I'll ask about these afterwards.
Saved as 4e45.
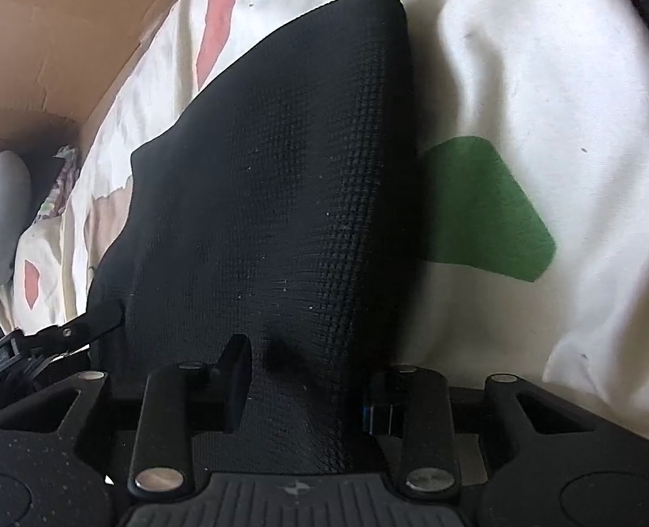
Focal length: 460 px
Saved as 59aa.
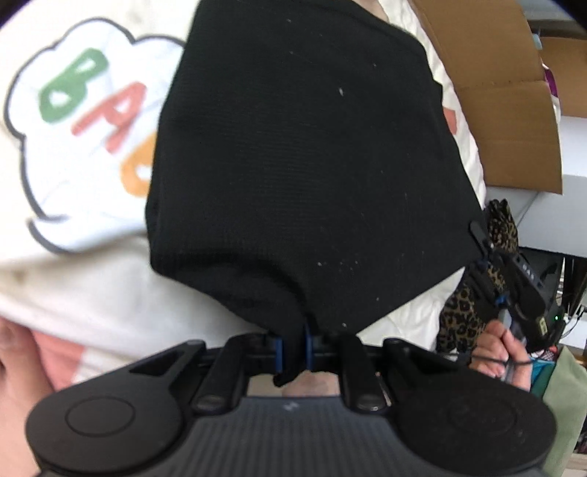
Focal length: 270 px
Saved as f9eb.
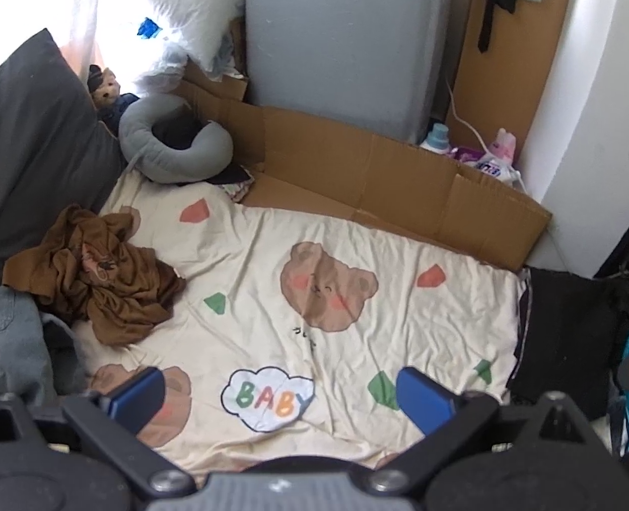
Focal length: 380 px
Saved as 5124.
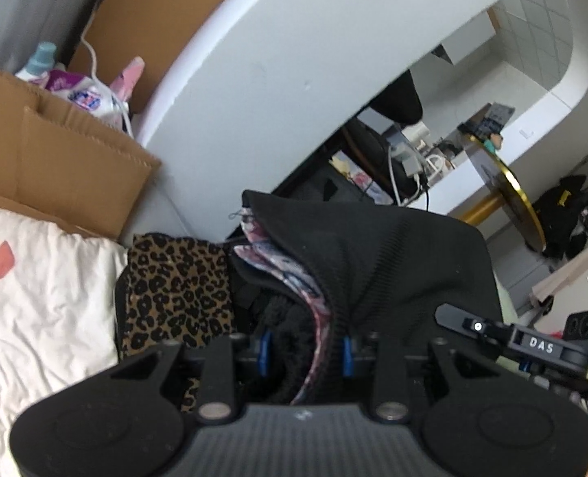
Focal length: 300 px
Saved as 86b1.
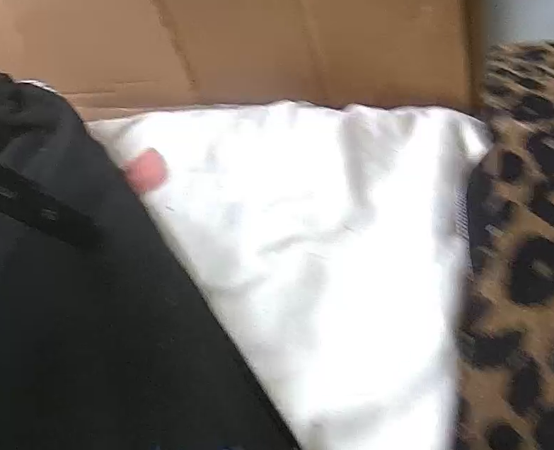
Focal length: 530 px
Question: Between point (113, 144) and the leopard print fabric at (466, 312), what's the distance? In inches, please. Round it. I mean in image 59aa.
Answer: 19 inches

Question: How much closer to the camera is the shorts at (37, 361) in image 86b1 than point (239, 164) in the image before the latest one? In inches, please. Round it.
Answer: 9 inches

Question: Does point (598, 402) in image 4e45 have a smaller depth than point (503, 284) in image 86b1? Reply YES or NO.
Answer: YES

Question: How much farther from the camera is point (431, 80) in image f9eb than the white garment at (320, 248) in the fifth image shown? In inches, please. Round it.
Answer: 20 inches

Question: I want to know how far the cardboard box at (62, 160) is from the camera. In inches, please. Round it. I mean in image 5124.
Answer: 13 inches

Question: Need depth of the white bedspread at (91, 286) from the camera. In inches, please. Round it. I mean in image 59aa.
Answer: 4 inches

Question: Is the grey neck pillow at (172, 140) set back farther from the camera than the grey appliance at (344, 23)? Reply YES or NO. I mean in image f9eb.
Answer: YES

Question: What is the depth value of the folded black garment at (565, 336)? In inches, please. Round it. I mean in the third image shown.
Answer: 23 inches

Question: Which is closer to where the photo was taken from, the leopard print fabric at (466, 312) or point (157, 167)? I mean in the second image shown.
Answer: Point (157, 167)

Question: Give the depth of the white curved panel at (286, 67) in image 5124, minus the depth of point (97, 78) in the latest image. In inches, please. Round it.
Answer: -5 inches

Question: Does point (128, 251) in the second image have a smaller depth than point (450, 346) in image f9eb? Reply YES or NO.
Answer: YES

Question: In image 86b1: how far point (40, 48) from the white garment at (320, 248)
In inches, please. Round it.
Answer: 16 inches

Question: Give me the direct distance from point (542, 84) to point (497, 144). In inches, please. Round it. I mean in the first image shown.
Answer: 1 inch

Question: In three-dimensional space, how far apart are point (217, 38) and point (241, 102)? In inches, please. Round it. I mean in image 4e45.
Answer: 6 inches

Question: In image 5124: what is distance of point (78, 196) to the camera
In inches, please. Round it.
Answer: 15 inches

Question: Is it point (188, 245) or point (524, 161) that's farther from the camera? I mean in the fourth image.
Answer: Point (524, 161)

